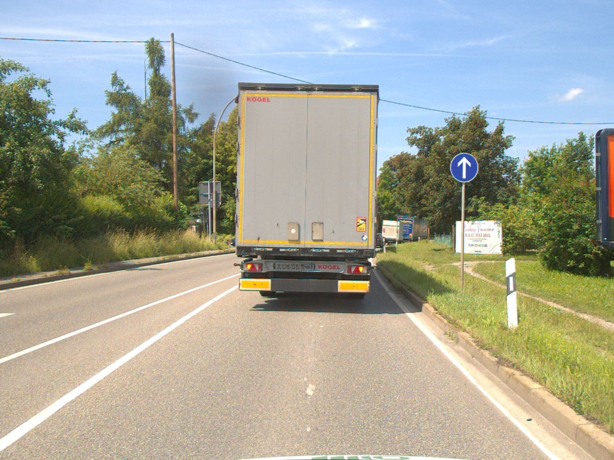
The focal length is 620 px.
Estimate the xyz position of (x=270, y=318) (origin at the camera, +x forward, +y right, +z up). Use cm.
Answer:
(1051, -62, -143)

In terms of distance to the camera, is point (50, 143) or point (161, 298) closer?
point (161, 298)

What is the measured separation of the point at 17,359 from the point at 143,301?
212 inches

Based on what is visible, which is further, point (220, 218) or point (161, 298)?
point (220, 218)

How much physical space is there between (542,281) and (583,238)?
2554 millimetres

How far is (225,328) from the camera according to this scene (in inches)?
369

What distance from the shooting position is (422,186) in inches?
1561

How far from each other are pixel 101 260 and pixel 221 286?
861cm

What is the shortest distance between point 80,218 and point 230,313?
1355 cm

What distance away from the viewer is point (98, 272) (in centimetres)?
1925

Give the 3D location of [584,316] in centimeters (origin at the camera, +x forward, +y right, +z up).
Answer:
(1236, 561, -166)

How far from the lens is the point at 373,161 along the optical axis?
11.1 m

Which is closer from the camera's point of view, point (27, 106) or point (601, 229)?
point (601, 229)

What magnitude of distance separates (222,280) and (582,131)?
3915cm

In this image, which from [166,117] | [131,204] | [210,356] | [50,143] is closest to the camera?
[210,356]

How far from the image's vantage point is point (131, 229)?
28.8 meters

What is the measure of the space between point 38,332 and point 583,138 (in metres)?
46.8

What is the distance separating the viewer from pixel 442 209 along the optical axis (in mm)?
38119

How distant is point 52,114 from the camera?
2142 cm

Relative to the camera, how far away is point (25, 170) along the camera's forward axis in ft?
62.3

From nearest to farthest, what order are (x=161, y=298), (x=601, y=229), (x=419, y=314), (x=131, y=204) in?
(x=419, y=314) < (x=161, y=298) < (x=601, y=229) < (x=131, y=204)

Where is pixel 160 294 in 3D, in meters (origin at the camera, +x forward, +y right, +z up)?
(13.89, -3.26, -1.36)

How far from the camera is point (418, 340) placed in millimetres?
8574
